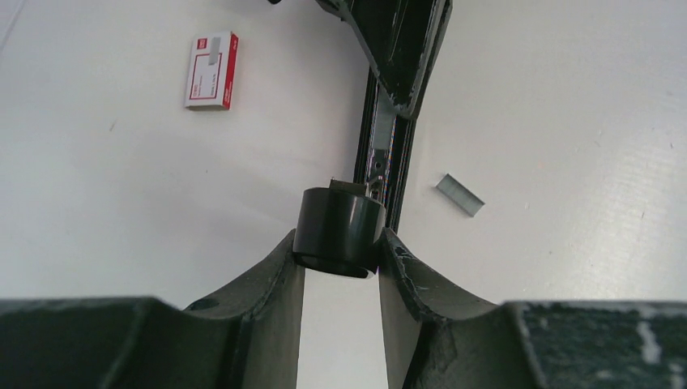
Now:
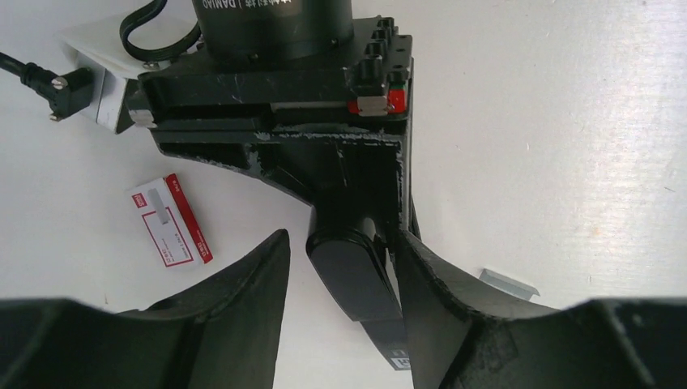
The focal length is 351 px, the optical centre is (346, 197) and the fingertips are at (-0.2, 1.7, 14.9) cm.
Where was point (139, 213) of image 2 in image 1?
[195, 53]
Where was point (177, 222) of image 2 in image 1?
[221, 66]
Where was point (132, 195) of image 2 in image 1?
[198, 39]
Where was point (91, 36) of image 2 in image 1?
out of view
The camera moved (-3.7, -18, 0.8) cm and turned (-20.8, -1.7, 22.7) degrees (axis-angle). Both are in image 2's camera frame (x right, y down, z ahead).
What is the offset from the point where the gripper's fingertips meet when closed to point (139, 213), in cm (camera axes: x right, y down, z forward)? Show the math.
Same point in image 1: (195, 53)
Lens distortion: small
With the camera's turn undone = (195, 53) rotated by (20.8, 1.7, -22.7) degrees = (96, -31)
Shift in y = -31 - 213 = -244 px
Pixels from centre = -31 - 197 = -228 px
Depth = (focal length * move down - pixels from centre * move ahead) / shift = (351 * (-18) - (-228) * 0.8) / (-244) = (-6318 - (-182.4)) / (-244) = -6135.6 / (-244) = 25.1 cm
Right of the camera = (x - centre x) * depth / focal length = (139 - 346) * 25.1 / 351 = -14.8 cm
Down from the camera = (y - centre y) * depth / focal length = (213 - 197) * 25.1 / 351 = 1.1 cm
From the fingertips = (right, down, depth) - fingertips = (-14.8, 1.1, 25.1) - (-0.2, 1.7, 14.9) = (-14.6, -0.6, 10.2) cm
Between the fingers? no
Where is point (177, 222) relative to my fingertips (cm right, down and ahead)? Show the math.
Same point in image 1: (221, 66)
Lens distortion: small
With the camera's turn undone = (221, 66) rotated by (20.8, 1.7, -22.7) degrees = (132, -28)
Shift in y = -28 - 222 = -250 px
Pixels from centre = -28 - 197 = -225 px
Depth = (focal length * move down - pixels from centre * move ahead) / shift = (351 * (-18) - (-225) * 0.8) / (-250) = (-6318 - (-180)) / (-250) = -6138 / (-250) = 24.6 cm
Right of the camera ≈ -12.0 cm
Down from the camera ≈ 1.8 cm
From the fingertips = (right, down, depth) - fingertips = (-12.0, 1.8, 24.6) - (-0.2, 1.7, 14.9) = (-11.8, 0.1, 9.7) cm
Between the fingers? no
